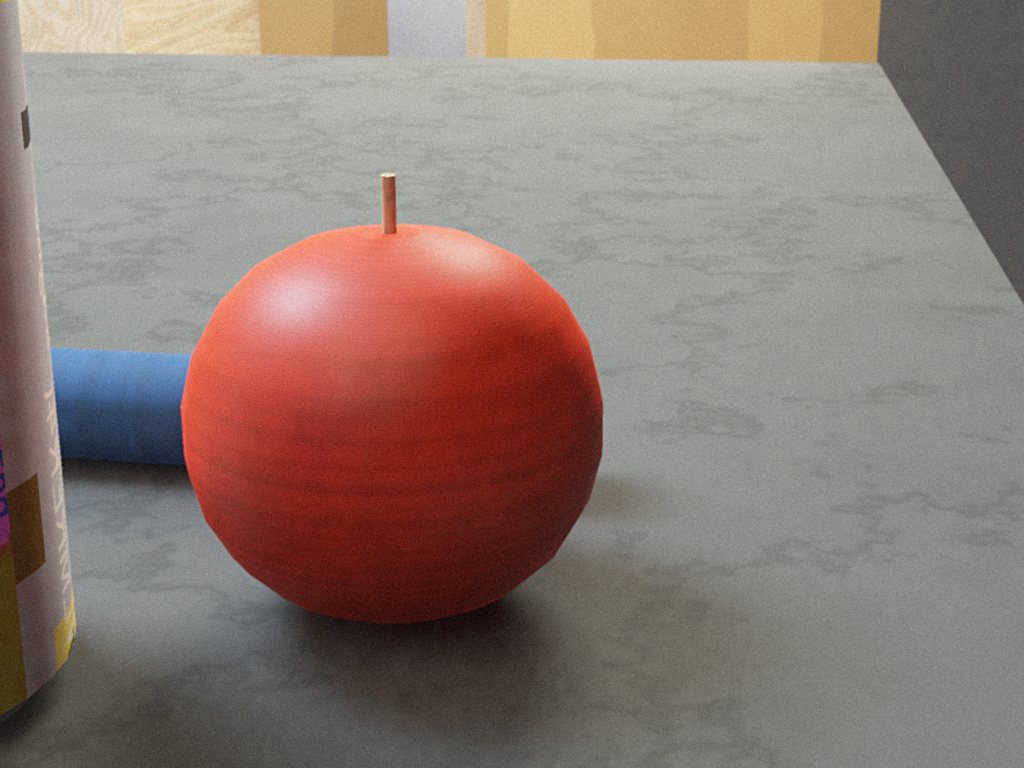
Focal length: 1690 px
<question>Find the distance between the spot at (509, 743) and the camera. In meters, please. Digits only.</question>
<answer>0.265</answer>
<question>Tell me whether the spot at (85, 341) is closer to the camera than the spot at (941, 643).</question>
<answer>no</answer>
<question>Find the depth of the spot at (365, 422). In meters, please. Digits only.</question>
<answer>0.267</answer>
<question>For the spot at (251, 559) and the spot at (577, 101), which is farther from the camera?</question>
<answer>spot at (577, 101)</answer>
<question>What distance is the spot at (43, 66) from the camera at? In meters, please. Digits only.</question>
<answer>1.023</answer>
